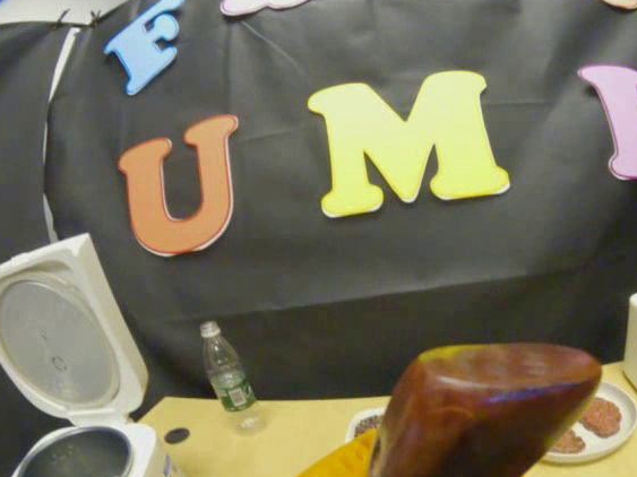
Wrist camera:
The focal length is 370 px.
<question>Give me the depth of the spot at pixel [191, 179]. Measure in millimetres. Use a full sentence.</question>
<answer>In this image, the depth of the spot at pixel [191, 179] is roughly 711 mm.</answer>
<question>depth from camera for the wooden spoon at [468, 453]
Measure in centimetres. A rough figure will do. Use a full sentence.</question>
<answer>Looking through the camera, the wooden spoon at [468, 453] is about 4 cm away.</answer>
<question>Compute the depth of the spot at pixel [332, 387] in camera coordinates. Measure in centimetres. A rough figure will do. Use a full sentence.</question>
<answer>The distance from the camera to the spot at pixel [332, 387] is 67 cm.</answer>
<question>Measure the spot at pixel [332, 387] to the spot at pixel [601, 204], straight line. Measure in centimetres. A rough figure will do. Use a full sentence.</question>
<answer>The distance separating the spot at pixel [332, 387] and the spot at pixel [601, 204] is roughly 68 cm.</answer>
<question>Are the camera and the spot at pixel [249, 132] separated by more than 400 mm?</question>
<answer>yep</answer>
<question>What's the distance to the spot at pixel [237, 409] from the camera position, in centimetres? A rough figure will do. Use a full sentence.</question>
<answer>The z-distance from the camera to the spot at pixel [237, 409] is 53 cm.</answer>
